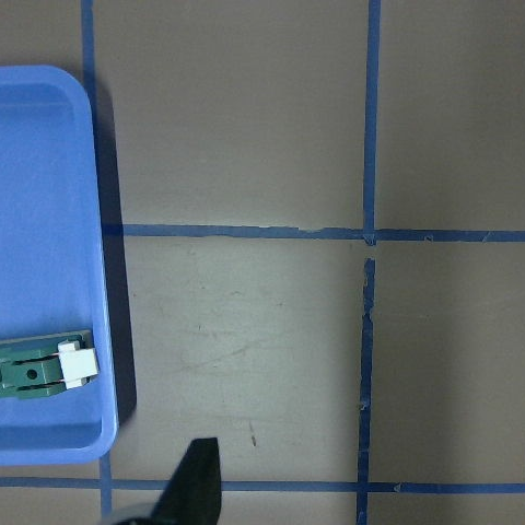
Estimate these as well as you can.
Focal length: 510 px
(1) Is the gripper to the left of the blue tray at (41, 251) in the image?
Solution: no
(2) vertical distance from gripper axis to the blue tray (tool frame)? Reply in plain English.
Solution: 3.8 centimetres up in the wrist view.
